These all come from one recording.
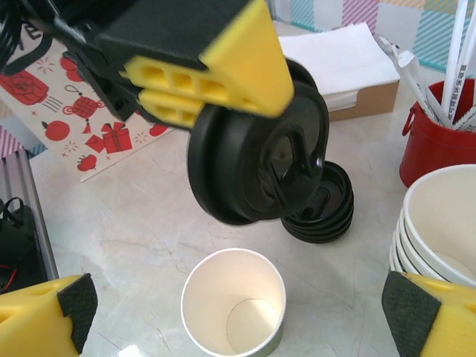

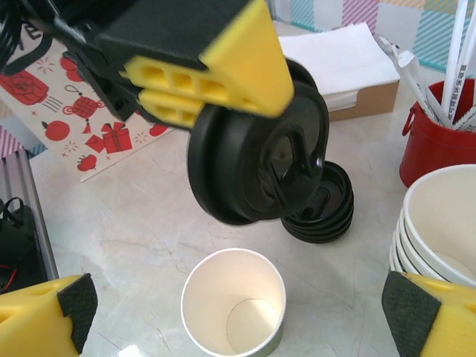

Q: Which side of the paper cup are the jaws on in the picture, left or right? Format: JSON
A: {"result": "left"}
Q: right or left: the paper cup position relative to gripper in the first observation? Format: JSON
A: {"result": "right"}
